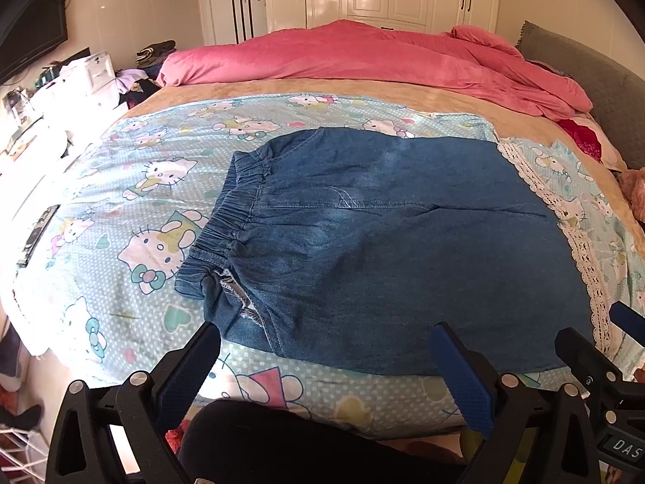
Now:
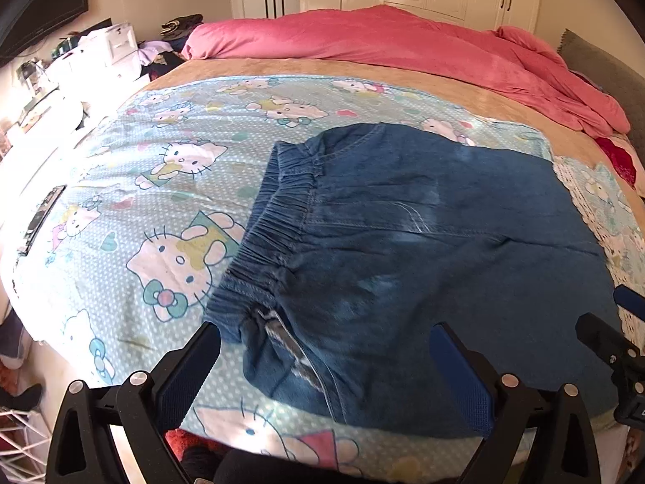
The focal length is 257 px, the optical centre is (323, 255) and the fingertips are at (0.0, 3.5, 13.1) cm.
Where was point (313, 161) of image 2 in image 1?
[263, 164]
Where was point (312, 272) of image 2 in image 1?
[257, 242]
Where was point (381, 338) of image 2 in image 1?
[307, 281]
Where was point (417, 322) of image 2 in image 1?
[342, 272]
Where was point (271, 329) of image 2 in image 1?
[224, 283]
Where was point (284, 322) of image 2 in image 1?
[234, 276]
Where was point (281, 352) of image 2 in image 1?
[232, 299]
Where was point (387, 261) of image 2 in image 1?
[318, 231]
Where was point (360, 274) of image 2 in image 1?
[296, 242]
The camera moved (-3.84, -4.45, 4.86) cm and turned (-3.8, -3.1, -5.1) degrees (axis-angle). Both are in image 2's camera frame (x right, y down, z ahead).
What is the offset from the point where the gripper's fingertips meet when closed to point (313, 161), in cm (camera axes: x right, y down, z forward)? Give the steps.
Match in image 1: (263, 164)
Lens distortion: too large to triangulate
Depth by eye ≈ 25.1 cm
Right of the camera ≈ -0.9 cm
Down from the camera ≈ -9.7 cm
Offset = (right, down, depth) − fingertips = (-0.9, -9.7, 25.1) − (0.0, 3.5, 13.1) = (-0.9, -13.2, 12.0) cm
If I closed now, would that point be between the fingertips? no
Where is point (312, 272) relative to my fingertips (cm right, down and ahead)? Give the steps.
Match in image 1: (257, 242)
Lens distortion: small
Without the rotation = (257, 242) rotated by (3.8, 3.1, 5.1) degrees = (273, 220)
Disparity in y = 220 − 272 = -52 px
Pixels from centre = 220 − 255 = -35 px
Depth = (focal length × move down − pixels from centre × move ahead) ÷ disparity = (257 × (-4.45) − (-35) × 4.86) ÷ (-52) = (-1143.65 − (-170.1)) ÷ (-52) = -973.55 ÷ (-52) = 18.7 cm
Right of the camera = (x − centre x) × depth ÷ focal length = (312 − 323) × 18.7 ÷ 257 = -0.8 cm
Down from the camera = (y − centre y) × depth ÷ focal length = (272 − 255) × 18.7 ÷ 257 = 1.2 cm
Offset = (right, down, depth) − fingertips = (-0.8, 1.2, 18.7) − (0.0, 3.5, 13.1) = (-0.8, -2.3, 5.6) cm
If I closed now, would that point be between the fingertips? no
